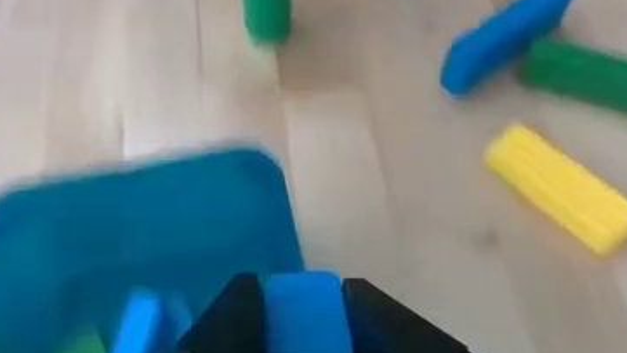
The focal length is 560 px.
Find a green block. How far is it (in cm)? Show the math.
Location: (620, 82)
Edges: (597, 103), (610, 54)
Size in the image = √((610 − 597)² + (103 − 54)²) = 51 px
Physical size ≈ 2.5 cm
Depth = focal length × physical size / size in the image = 560 × 2.5 / 51 = 27.5 cm
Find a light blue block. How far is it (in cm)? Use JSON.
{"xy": [308, 339], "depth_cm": 8.7}
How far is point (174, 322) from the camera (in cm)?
24.3
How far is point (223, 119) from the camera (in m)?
0.325
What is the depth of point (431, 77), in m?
0.327
